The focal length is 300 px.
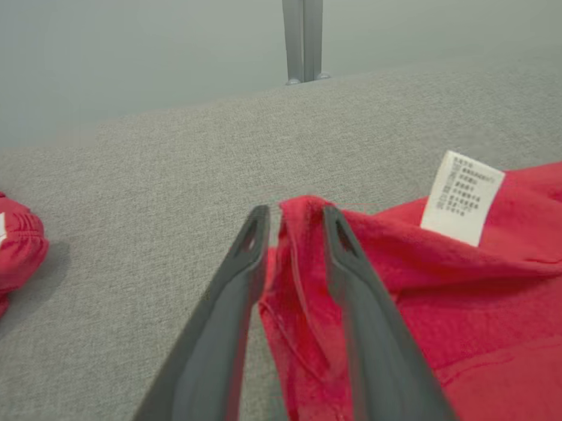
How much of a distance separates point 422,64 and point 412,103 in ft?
0.413

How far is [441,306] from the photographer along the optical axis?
0.136 m

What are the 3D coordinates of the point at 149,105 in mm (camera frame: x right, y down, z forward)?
(-264, -211, 581)

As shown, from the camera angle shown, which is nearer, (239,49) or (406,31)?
(239,49)

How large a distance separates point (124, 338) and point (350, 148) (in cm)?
19.0

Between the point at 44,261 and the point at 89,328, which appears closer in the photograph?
the point at 89,328

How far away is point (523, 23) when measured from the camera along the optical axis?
649 mm

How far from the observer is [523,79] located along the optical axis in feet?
0.946

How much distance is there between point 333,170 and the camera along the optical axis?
0.686ft

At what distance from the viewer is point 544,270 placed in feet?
0.458

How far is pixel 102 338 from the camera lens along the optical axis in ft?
0.477

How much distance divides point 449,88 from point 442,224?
0.236 m

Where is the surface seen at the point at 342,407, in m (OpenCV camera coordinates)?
(0.024, 0.078, 0.116)

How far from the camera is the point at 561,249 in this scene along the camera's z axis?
149mm

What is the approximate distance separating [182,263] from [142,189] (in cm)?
7.8

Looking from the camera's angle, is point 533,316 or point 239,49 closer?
point 533,316

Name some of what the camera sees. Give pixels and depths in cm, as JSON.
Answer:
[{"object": "grey metal post", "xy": [302, 35], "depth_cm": 56.3}]

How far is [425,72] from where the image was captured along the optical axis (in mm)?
327
